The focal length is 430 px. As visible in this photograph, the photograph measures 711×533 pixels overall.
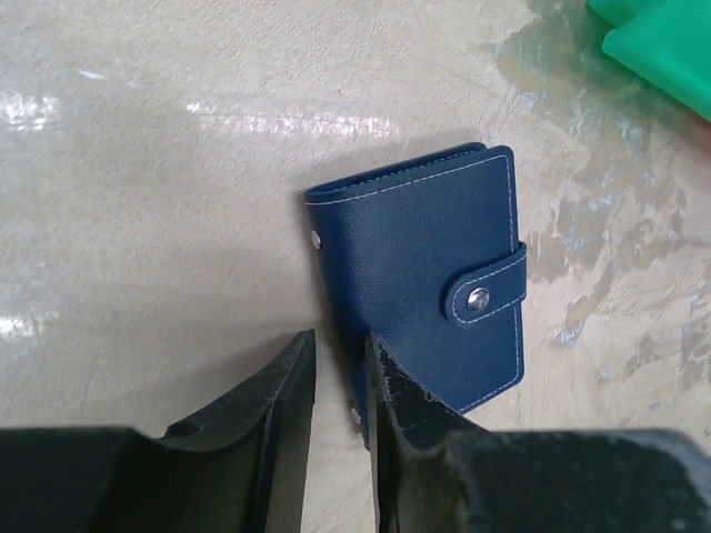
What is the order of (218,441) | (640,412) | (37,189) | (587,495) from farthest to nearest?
(640,412), (37,189), (218,441), (587,495)

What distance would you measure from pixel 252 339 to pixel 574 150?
0.519 ft

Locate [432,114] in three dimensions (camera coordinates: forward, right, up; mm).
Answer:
(156, 25, 56)

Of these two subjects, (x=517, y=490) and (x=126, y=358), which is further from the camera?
(x=126, y=358)

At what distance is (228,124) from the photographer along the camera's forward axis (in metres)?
0.13

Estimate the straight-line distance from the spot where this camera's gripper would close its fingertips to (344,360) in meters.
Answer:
0.01

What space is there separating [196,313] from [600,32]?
7.68 inches

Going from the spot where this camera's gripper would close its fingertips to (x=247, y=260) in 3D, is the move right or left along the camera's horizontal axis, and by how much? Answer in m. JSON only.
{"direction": "left", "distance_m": 0.029}

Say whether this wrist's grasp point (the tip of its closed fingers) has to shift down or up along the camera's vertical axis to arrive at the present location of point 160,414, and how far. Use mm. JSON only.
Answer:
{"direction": "down", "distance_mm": 23}

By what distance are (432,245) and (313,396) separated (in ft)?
0.21

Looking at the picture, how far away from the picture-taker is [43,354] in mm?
121

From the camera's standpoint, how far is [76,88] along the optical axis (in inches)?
4.30

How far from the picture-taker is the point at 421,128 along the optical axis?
0.15 m

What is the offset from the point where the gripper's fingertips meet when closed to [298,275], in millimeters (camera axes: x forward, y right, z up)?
(0, -14, 22)

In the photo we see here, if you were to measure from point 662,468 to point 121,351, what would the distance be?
13.7 centimetres

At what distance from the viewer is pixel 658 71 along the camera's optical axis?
158mm

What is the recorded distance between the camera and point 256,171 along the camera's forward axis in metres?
0.13

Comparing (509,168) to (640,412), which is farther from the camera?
(640,412)

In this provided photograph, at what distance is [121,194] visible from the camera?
0.393 feet

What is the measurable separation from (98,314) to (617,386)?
0.27m

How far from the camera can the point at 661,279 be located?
246 millimetres

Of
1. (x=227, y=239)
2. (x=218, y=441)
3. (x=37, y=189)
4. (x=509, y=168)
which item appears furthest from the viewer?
(x=509, y=168)

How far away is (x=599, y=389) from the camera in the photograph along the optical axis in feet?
0.81

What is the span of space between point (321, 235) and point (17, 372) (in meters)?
0.09

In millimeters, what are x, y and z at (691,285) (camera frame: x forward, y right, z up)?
(262, 202, -10)

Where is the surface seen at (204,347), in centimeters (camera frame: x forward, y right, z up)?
(14.1, -5.1, -2.5)

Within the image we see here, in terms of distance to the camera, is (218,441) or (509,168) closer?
(218,441)
